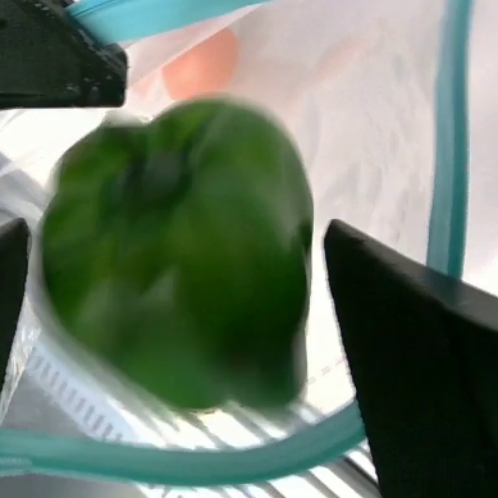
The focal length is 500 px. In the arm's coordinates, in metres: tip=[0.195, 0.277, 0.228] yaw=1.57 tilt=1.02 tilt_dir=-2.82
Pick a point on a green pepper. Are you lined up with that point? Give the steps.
Green pepper: at (177, 256)
Spot straight below the gripper: (173, 251)
Error right in the picture ≈ 0.010 m
Error up in the picture ≈ -0.001 m
Picture right, in the arm's axes = (cos(yaw), sin(yaw)) = (cos(1.57), sin(1.57)) = (0.001, 1.000)
Picture up, in the arm's axes = (-sin(yaw), cos(yaw)) = (-1.000, 0.001)
Move = error right · picture right + error up · picture up = 0.010 · (0.001, 1.000) + (-0.001) · (-1.000, 0.001) = (0.001, 0.010) m
Target = tip + move = (0.195, 0.277) + (0.001, 0.010) = (0.196, 0.287) m
Distance to move = √(0.001² + 0.010²) = 0.010 m
Lined up (within 0.02 m)? 0.010 < 0.02, so yes
